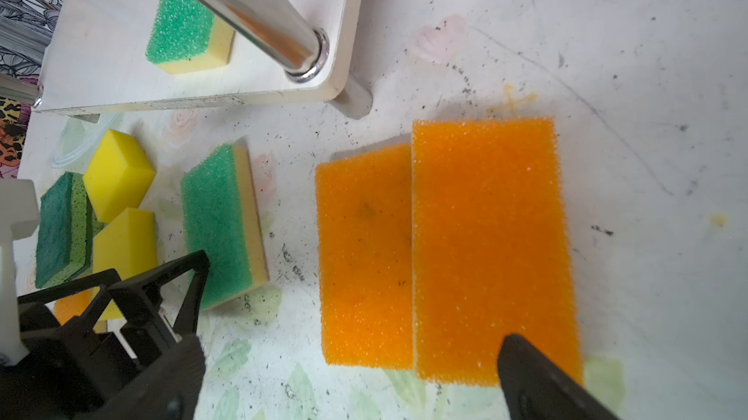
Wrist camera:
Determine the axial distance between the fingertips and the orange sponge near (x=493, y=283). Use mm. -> Estimated 40 millimetres.
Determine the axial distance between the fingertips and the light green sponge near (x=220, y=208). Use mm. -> Estimated 151 millimetres.
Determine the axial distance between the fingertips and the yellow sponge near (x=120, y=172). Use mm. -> Estimated 234 millimetres.
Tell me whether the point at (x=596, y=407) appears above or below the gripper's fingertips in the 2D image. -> The point at (x=596, y=407) appears below the gripper's fingertips in the 2D image.
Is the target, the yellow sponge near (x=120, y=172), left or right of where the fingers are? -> Easy: left.
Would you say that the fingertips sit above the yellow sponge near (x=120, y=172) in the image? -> No.
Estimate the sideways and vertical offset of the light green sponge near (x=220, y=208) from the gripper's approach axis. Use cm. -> The sideways and vertical offset from the gripper's axis to the light green sponge near (x=220, y=208) is 11 centimetres left and 5 centimetres down.
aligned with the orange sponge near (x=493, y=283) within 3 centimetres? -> no
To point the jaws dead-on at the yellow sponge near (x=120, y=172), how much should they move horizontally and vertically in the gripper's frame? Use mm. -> The sideways and vertical offset from the gripper's axis to the yellow sponge near (x=120, y=172) is 245 millimetres left and 54 millimetres down.
